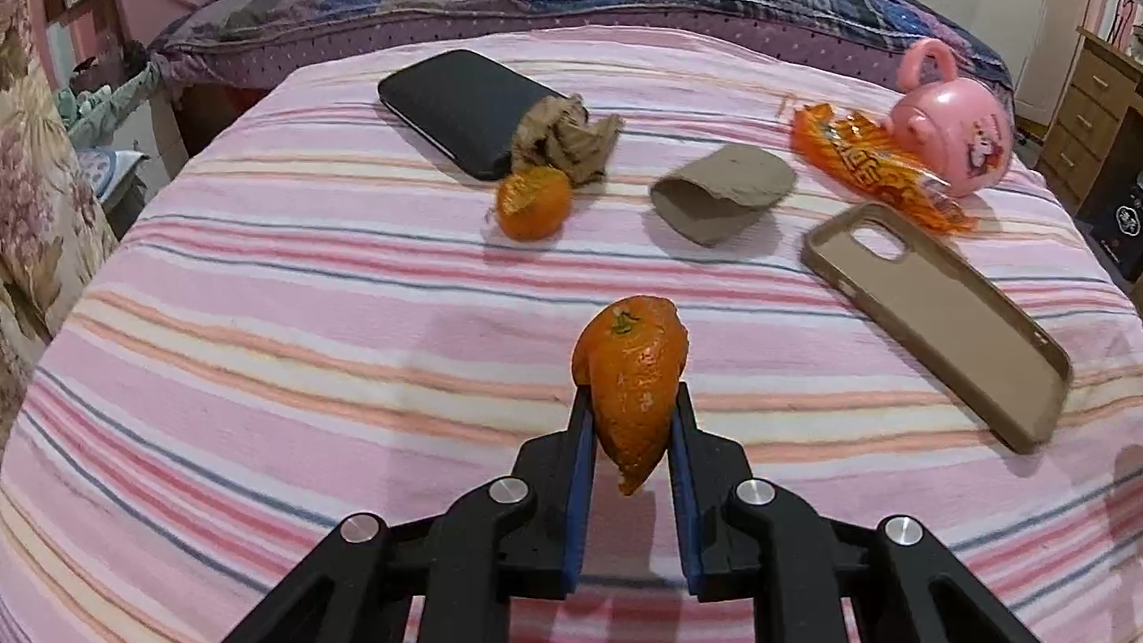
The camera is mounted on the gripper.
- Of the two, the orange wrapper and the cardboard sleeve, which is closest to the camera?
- the cardboard sleeve
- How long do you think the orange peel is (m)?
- 0.041 metres
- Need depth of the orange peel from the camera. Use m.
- 0.105 metres
